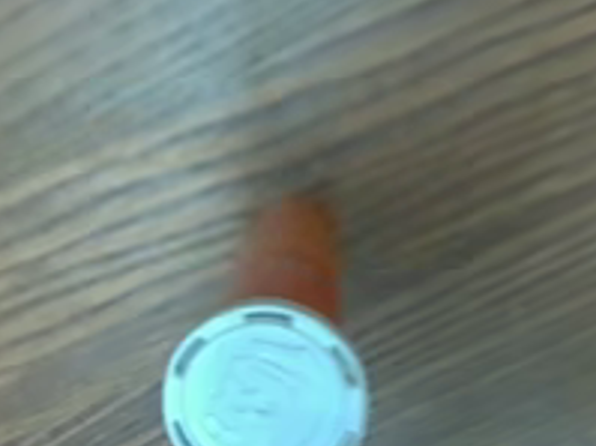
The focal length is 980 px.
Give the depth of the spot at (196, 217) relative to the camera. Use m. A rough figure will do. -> ~0.30 meters
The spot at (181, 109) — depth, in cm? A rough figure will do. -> ~29 centimeters
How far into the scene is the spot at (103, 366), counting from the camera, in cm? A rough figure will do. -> ~31 centimeters
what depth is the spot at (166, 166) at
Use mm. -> ~294 millimeters
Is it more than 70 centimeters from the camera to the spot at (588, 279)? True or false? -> false
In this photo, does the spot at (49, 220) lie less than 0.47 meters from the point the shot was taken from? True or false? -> true
